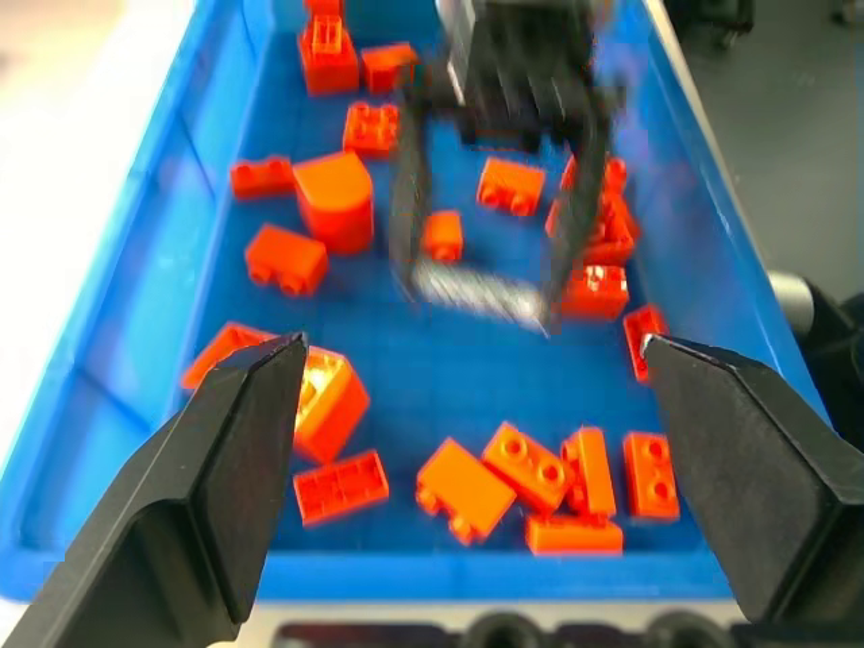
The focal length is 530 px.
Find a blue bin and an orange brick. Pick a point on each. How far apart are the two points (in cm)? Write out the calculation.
Blue bin: at (442, 371), depth ~ 21.3 cm
Orange brick: at (537, 475), depth ~ 17.6 cm
Difference across the image ~ 4.4 cm
Depth difference = 21.3 - 17.6 = 3.7 cm
Straight-line distance = sqrt(difference across the image**2 + depth difference**2) = sqrt(4.4**2 + 3.7**2) = 5.7 cm
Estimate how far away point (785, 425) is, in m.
0.064
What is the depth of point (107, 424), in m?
0.156
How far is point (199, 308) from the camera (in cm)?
21.5
